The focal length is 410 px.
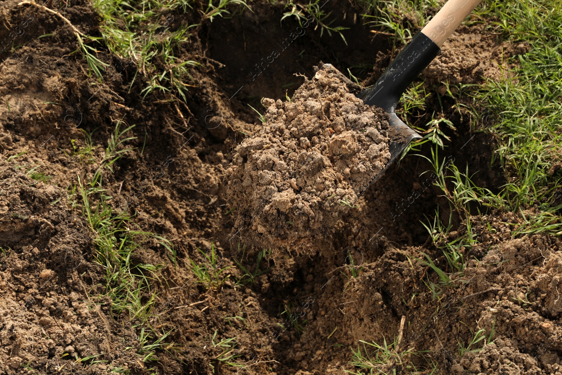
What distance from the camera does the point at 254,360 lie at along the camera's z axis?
6.88 ft

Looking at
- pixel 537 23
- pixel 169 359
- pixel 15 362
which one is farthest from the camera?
pixel 537 23

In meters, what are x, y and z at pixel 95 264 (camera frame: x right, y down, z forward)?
(-0.91, 0.38, 2.00)

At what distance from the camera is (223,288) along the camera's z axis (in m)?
2.25

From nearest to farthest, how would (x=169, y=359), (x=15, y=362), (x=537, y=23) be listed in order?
(x=15, y=362) < (x=169, y=359) < (x=537, y=23)

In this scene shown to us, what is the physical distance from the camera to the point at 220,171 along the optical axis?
2361 millimetres

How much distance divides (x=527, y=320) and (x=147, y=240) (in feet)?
6.03

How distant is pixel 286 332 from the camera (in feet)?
7.16

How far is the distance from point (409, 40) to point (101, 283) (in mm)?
2112

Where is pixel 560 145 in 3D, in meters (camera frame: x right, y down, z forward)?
(1.40, -0.21, 2.04)

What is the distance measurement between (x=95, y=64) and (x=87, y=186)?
68 centimetres

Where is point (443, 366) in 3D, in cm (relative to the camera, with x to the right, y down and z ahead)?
(72, 79, 179)

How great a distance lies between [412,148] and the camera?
219 cm

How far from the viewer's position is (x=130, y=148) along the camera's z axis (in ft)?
7.50

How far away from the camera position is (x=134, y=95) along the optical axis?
2.31 meters

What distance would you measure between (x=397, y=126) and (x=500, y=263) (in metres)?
0.79

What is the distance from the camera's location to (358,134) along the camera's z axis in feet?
6.47

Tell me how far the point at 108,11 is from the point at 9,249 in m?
1.42

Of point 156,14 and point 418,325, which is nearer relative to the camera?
point 418,325

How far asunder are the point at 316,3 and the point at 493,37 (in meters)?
1.07

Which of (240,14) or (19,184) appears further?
(240,14)

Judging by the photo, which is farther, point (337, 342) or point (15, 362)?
point (337, 342)

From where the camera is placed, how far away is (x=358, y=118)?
6.57ft
